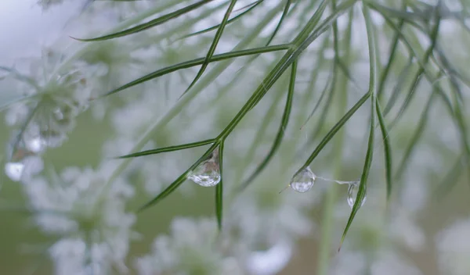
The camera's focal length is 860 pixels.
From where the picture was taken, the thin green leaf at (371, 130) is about 8.8 centimetres away.
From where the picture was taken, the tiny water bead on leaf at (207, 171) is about 9.1 centimetres away.
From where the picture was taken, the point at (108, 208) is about 12.0 centimetres away.
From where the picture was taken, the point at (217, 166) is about 9.1 centimetres away.
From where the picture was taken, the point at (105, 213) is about 11.9 centimetres away.
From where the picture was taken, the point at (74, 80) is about 10.5 centimetres away.
